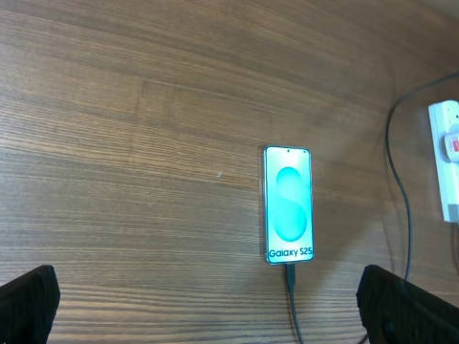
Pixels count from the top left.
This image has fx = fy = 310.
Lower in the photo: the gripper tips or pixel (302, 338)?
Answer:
Pixel (302, 338).
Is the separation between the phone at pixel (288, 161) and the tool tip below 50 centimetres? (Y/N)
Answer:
Y.
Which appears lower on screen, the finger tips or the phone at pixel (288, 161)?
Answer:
The finger tips.
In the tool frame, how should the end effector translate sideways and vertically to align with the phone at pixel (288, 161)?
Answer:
Right 9.9 centimetres, down 9.0 centimetres.
